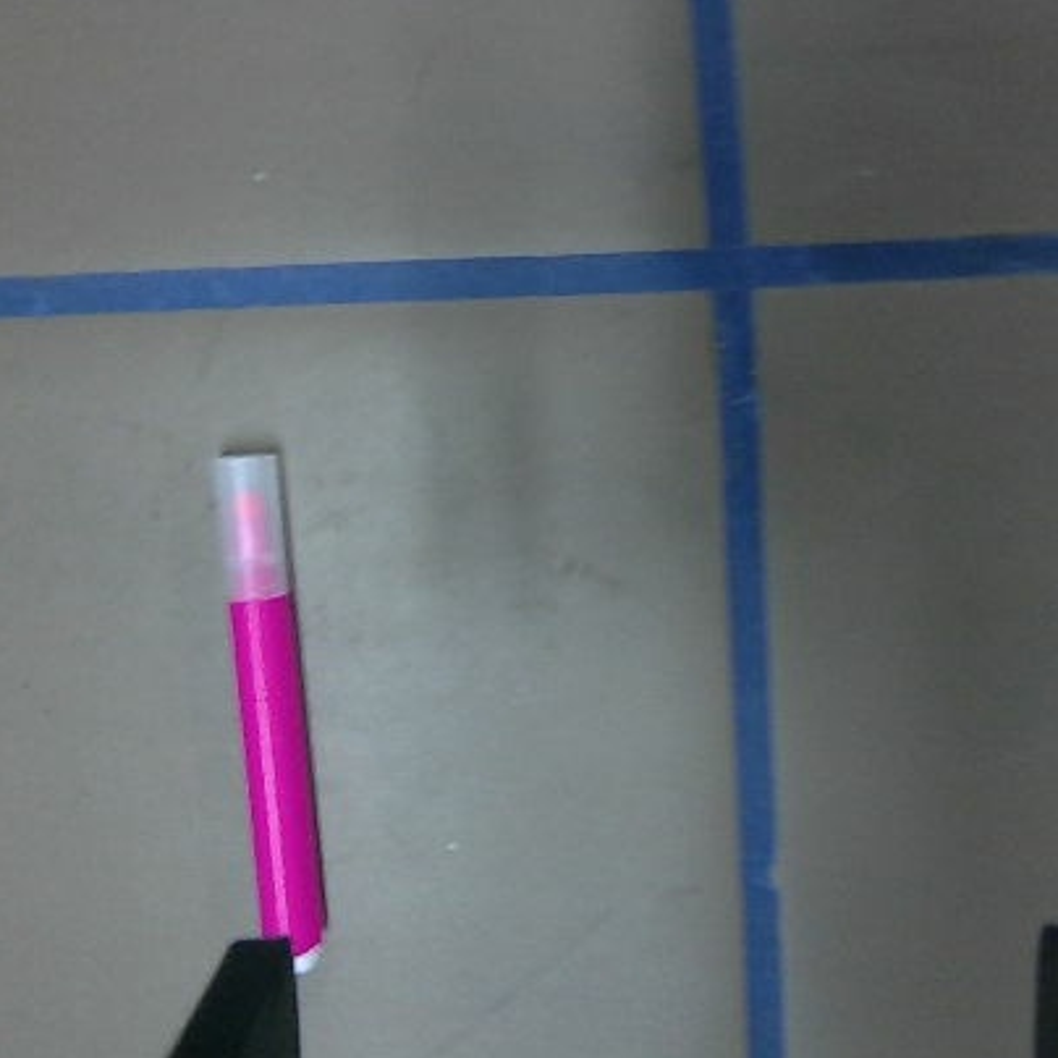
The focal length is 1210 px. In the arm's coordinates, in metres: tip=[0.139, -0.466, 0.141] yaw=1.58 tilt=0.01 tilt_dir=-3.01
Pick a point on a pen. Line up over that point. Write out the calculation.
Pen: pixel (247, 480)
Going straight down, the gripper lands at: (619, 691)
Gap right in the image: about -0.090 m
Gap up in the image: about 0.057 m
Image right, in the arm's axes = (cos(yaw), sin(yaw)) = (cos(1.58), sin(1.58)) = (-0.009, 1.000)
Image up, in the arm's axes = (-sin(yaw), cos(yaw)) = (-1.000, -0.009)
Move = gap right * image right + gap up * image up = -0.090 * (-0.009, 1.000) + 0.057 * (-1.000, -0.009) = (-0.056, -0.091) m
New position = tip + move = (0.139, -0.466) + (-0.056, -0.091) = (0.083, -0.557) m
Distance to move = sqrt((-0.056)^2 + (-0.091)^2) = 0.107 m
Lined up before moving (within 0.02 m)? 0.107 >= 0.02, so no
